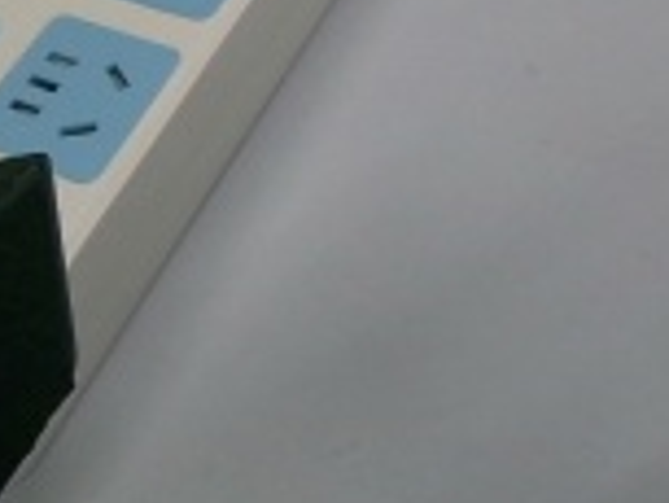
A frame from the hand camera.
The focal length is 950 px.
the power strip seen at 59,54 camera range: 20.1 centimetres
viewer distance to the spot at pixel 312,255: 19.9 centimetres
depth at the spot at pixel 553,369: 17.6 centimetres
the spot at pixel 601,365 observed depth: 17.5 centimetres
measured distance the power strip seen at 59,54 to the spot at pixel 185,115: 3.2 centimetres
